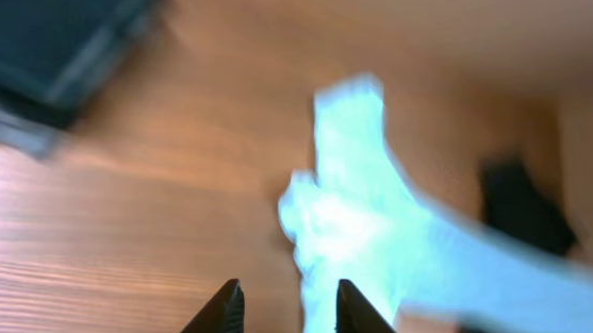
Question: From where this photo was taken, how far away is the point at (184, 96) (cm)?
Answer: approximately 50 centimeters

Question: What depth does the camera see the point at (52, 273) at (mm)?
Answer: approximately 394 millimeters

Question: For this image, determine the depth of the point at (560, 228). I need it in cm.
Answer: approximately 87 centimeters

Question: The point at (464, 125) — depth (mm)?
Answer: approximately 781 millimeters

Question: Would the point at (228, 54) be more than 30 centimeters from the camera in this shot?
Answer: yep

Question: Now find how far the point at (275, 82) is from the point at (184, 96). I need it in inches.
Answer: approximately 6 inches

